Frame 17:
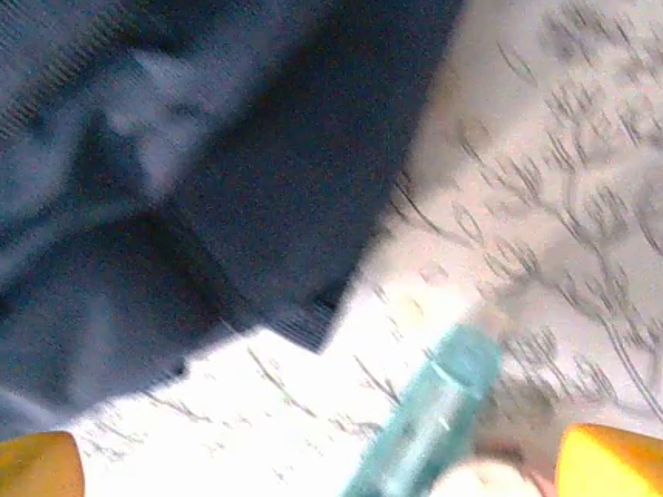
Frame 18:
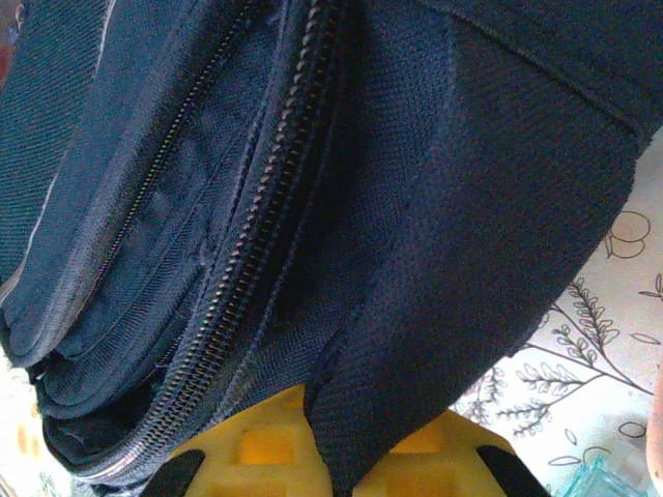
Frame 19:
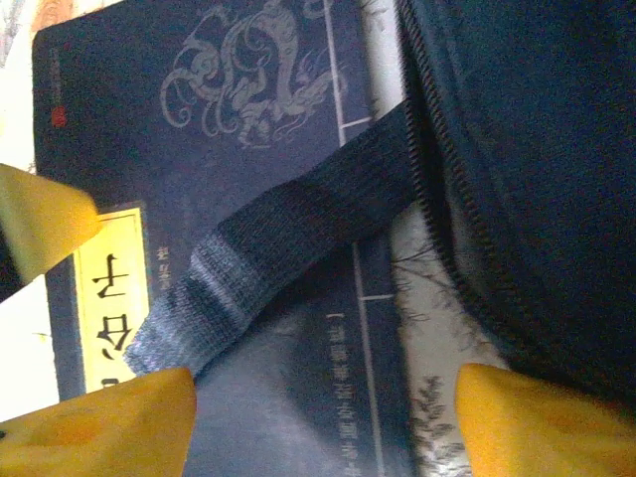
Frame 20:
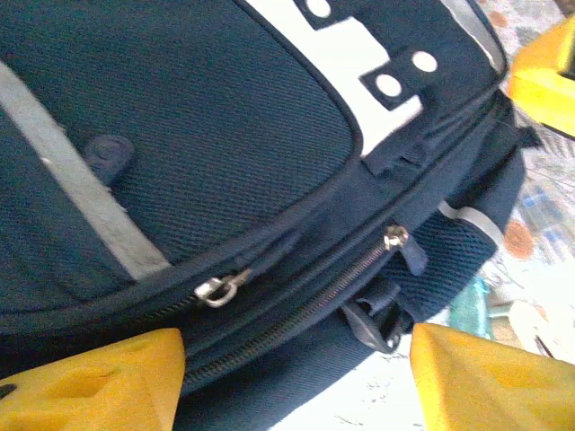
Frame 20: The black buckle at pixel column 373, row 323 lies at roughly 16 centimeters from the camera.
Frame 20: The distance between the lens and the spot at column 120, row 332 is 10 centimeters.
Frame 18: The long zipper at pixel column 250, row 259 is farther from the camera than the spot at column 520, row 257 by 2 centimeters.
